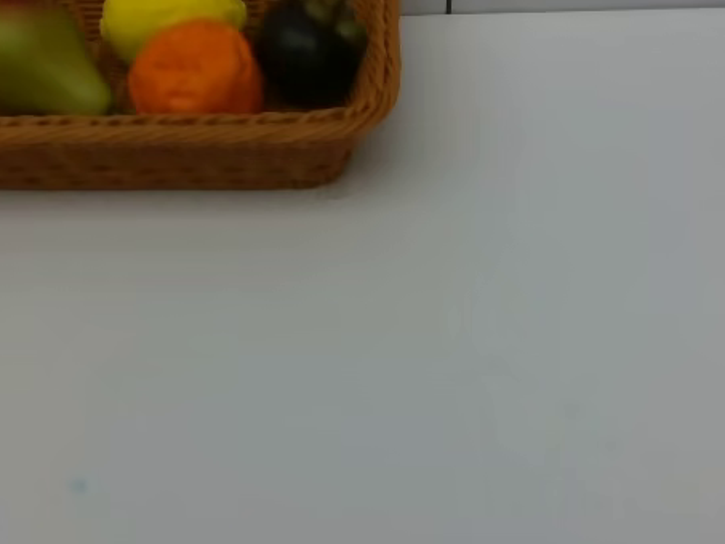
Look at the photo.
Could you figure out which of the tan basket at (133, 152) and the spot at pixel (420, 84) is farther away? That would be the spot at pixel (420, 84).
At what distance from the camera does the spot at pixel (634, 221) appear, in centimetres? I'd say 52.4 centimetres.
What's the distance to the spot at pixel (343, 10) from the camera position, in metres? It's 0.555 metres away.
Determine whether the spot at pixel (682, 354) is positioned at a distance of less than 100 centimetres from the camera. Yes
